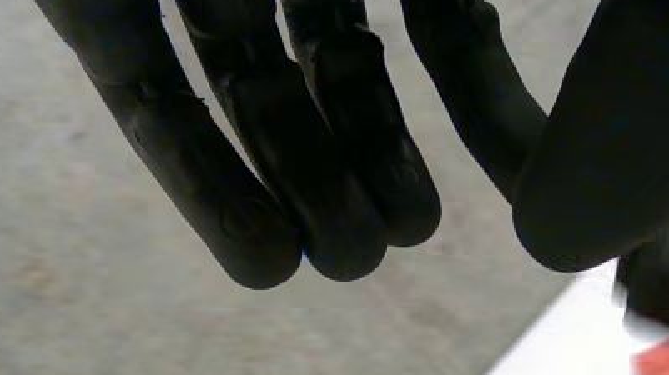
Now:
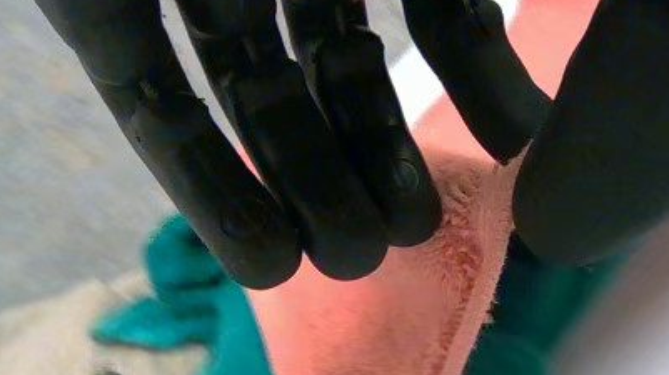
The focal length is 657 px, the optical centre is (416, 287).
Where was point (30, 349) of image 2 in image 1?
out of view
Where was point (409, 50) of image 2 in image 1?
out of view
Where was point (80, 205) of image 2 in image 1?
out of view
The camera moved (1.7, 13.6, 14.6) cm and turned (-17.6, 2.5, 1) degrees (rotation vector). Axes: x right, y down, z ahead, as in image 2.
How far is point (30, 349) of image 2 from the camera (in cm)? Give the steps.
Same point in image 1: out of view, so can't triangulate
Depth by eye: about 32.3 cm
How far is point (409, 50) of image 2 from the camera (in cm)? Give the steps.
Same point in image 1: out of view, so can't triangulate
Depth by eye: about 64.9 cm
